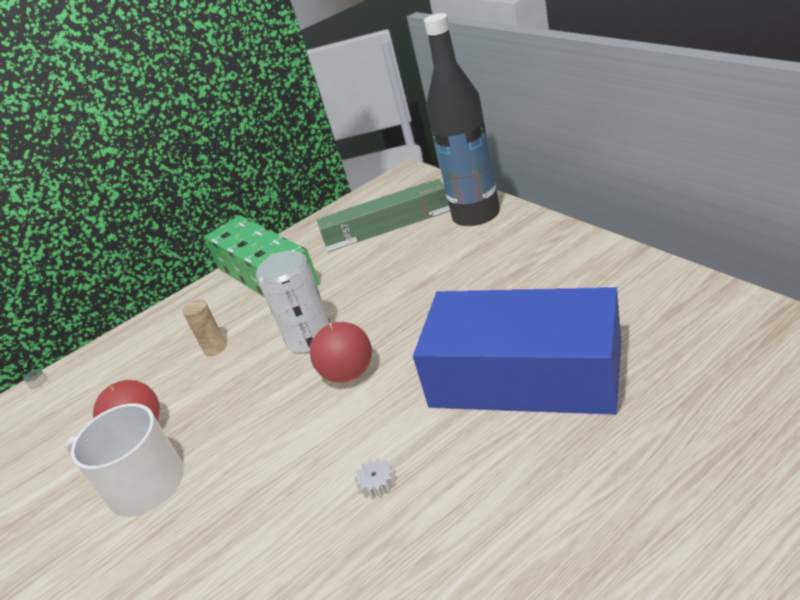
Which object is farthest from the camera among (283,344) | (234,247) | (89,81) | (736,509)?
(89,81)

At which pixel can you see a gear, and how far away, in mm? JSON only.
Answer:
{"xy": [375, 478], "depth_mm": 750}

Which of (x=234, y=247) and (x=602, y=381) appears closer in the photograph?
(x=602, y=381)

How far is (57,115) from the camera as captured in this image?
4.075 feet

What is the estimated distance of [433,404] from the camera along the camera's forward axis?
825 millimetres

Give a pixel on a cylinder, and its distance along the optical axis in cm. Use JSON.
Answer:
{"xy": [204, 327], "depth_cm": 98.0}

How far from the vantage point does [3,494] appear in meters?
0.887

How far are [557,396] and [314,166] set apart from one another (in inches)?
37.94

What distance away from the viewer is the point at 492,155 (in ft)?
4.142

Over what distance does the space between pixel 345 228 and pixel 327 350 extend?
1.065 feet

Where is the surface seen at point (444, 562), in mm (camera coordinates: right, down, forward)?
(40, 239, 672)

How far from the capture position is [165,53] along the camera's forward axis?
4.299ft

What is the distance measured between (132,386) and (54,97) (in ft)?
2.018

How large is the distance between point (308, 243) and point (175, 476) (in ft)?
1.562

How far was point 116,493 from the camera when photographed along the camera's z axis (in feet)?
2.574

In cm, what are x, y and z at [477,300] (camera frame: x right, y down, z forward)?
(8.7, 0.1, 83.2)

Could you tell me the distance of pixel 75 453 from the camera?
2.598 ft

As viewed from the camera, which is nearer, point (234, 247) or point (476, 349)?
point (476, 349)

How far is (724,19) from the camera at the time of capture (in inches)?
154.07
